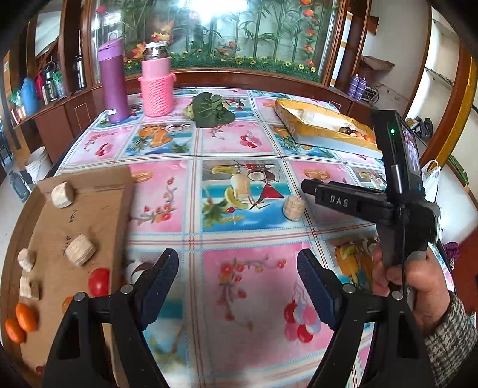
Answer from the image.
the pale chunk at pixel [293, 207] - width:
2.7 centimetres
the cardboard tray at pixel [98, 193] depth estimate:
20.8 centimetres
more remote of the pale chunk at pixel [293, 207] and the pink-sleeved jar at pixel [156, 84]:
The pink-sleeved jar
